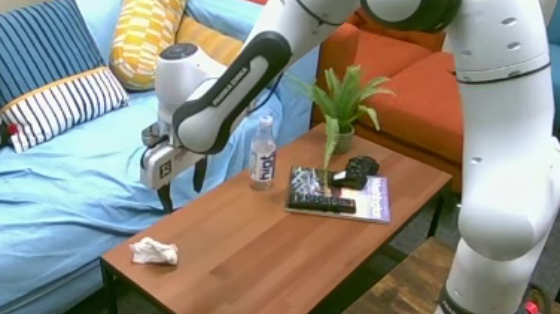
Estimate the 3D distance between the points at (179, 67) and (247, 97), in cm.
16.6
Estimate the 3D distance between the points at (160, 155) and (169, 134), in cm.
4.2
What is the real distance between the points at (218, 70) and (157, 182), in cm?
24.3
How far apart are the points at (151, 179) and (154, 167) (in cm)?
2.6
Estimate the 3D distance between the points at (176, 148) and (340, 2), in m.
0.43
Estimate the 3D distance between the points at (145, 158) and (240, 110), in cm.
24.4
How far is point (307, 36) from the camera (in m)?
0.84
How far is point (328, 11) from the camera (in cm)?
80.6
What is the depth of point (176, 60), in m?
0.99
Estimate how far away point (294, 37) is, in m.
0.84
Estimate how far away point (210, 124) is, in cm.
92.9
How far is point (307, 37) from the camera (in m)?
0.84
